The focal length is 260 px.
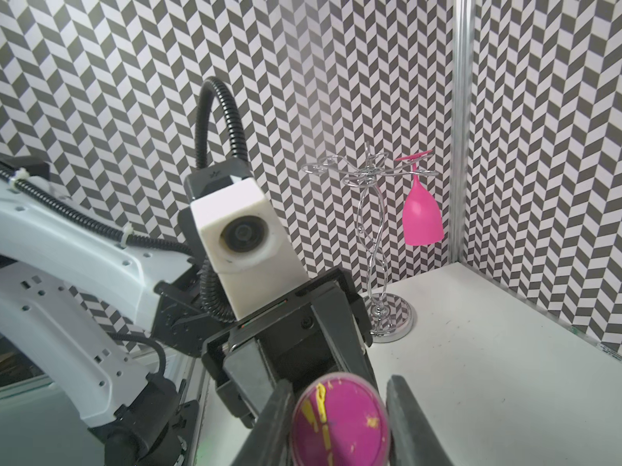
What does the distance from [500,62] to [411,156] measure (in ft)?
0.798

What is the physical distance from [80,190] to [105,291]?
412 millimetres

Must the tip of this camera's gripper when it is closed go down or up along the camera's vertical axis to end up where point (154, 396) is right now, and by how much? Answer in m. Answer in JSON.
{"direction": "down", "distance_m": 0.156}

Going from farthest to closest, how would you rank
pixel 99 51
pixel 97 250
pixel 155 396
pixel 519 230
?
1. pixel 519 230
2. pixel 99 51
3. pixel 155 396
4. pixel 97 250

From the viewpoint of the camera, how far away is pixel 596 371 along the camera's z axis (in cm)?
40.9

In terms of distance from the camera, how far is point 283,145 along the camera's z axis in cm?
60.3

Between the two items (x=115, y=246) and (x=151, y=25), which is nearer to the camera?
(x=115, y=246)

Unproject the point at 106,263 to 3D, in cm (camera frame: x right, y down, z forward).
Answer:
(-18.5, 2.7, 24.6)

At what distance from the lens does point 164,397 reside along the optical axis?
37.0cm

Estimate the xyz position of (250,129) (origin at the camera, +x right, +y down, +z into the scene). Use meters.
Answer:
(-0.128, -0.208, 0.581)

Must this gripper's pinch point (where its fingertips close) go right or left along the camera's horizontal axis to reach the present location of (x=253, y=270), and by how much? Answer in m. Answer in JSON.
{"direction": "left", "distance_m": 0.041}

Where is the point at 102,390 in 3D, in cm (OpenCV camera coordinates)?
(-24.7, 17.6, 31.6)

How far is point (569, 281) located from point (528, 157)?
0.238m

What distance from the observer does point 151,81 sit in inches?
20.20

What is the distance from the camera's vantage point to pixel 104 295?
0.840ft

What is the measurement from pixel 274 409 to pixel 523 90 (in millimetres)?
667

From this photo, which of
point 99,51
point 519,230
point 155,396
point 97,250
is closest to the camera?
point 97,250

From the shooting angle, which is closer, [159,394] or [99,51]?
[159,394]

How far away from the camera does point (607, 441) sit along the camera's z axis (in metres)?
0.320

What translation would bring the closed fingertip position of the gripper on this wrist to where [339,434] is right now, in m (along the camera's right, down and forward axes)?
(-0.002, -0.002, -0.021)

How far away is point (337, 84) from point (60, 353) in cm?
62.2

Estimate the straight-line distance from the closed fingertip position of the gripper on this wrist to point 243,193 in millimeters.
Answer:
88

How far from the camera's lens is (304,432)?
0.073 metres

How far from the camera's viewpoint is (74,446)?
0.458 meters

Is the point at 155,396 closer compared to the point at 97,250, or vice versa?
the point at 97,250

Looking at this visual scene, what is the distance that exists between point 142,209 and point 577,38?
0.829 m

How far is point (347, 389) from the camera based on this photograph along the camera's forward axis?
75 mm
